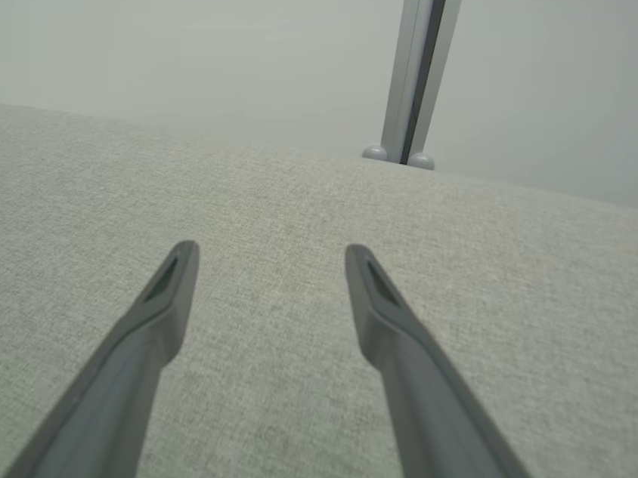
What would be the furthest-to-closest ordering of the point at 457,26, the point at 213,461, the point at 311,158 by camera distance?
1. the point at 457,26
2. the point at 311,158
3. the point at 213,461

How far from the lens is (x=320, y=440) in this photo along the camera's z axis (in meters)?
0.123

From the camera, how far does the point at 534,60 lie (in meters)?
0.457

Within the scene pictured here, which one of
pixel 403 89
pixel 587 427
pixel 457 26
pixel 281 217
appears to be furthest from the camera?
pixel 403 89

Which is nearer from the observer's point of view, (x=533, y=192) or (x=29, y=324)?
(x=29, y=324)

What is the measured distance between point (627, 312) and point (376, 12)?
0.442m

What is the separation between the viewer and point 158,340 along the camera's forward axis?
75mm

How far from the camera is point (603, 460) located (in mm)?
128

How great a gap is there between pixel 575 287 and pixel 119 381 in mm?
206

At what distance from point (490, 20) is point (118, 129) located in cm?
43.7

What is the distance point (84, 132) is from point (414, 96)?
0.425 metres

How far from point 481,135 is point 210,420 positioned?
51.9 cm

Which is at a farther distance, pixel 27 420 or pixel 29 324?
pixel 29 324

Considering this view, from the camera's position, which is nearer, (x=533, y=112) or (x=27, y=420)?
(x=27, y=420)

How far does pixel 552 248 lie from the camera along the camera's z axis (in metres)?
0.216

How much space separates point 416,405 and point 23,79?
3.334 feet

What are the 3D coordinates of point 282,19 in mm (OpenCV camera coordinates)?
(-52, -310, 508)

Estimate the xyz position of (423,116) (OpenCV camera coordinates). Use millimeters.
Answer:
(146, -173, 534)

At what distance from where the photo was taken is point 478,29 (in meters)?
0.454

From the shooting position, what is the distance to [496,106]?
19.63 inches

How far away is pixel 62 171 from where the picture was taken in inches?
9.92

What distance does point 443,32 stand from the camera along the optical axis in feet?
1.534

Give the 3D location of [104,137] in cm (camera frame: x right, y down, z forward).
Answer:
(-19.8, -9.5, 31.8)
